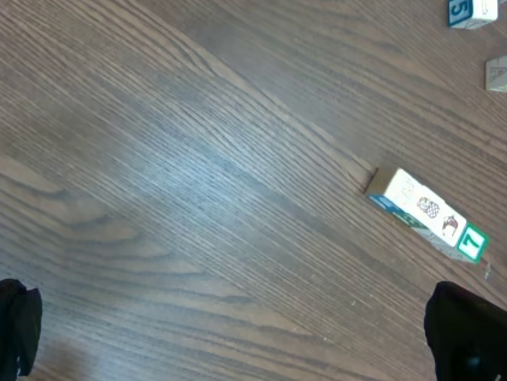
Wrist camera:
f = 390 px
Question: The blue-lettered cube at (x=472, y=6) left of the gripper? Format: JSON
Answer: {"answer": false}

Question: Still short of the blue-lettered cube at (x=472, y=6) after the jaws advance 70 cm straight ahead? Format: JSON
Answer: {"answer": false}

